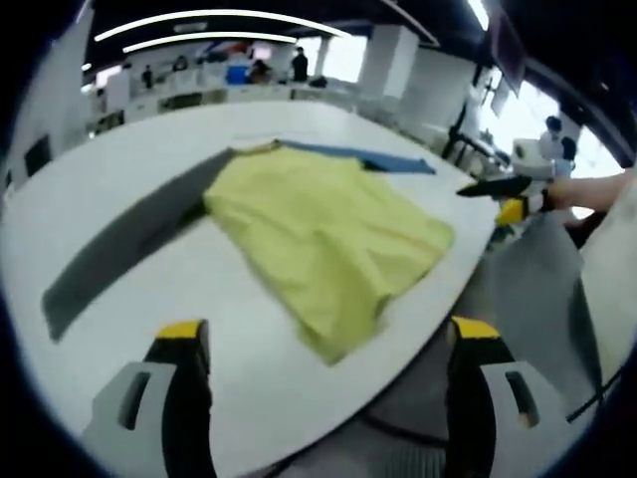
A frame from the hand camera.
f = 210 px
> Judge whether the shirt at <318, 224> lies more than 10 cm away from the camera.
Yes
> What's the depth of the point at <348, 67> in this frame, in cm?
About 493.1 cm.
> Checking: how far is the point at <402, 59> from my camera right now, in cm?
304.3 cm or so.
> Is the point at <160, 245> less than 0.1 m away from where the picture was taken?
No
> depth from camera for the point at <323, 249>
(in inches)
Close to 9.4 in.
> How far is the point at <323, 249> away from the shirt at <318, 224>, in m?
About 0.040 m.
